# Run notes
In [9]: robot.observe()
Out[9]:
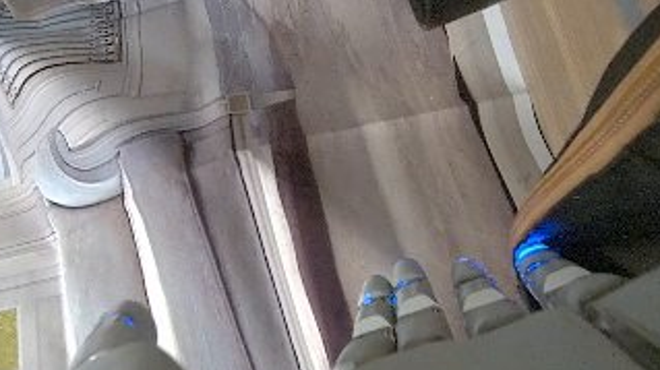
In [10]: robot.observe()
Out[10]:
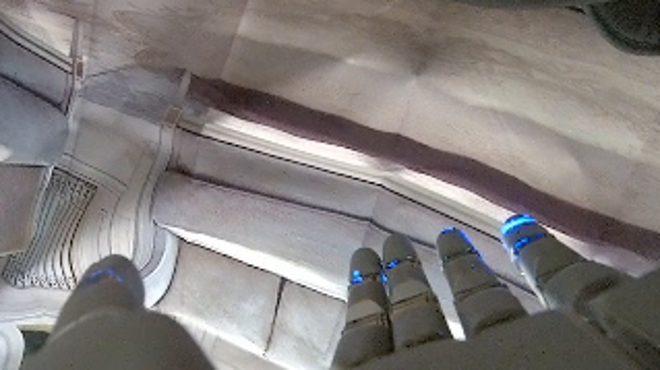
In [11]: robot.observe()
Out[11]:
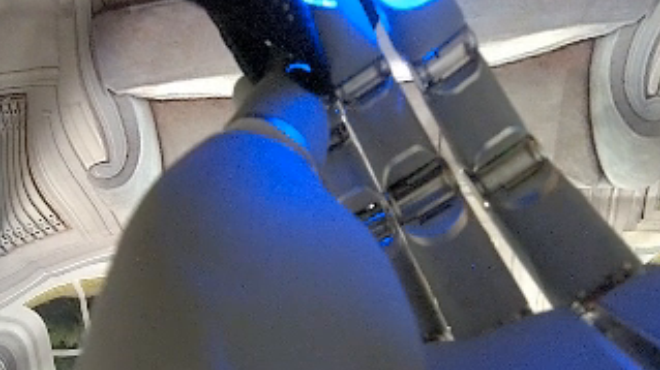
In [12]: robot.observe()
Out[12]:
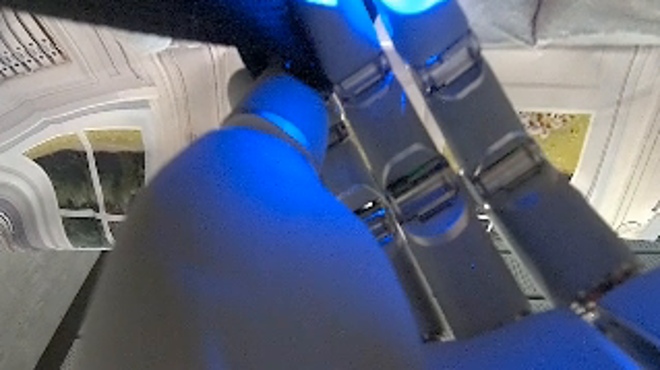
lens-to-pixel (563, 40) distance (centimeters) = 50.0
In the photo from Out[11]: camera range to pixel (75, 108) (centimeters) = 49.2
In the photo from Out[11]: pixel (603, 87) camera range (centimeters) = 57.3
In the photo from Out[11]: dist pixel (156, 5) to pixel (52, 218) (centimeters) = 29.3
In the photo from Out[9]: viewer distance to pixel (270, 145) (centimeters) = 44.4
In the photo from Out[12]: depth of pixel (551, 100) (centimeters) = 52.2
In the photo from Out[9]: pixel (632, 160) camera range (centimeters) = 12.8
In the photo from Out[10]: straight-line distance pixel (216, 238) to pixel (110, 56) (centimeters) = 28.9
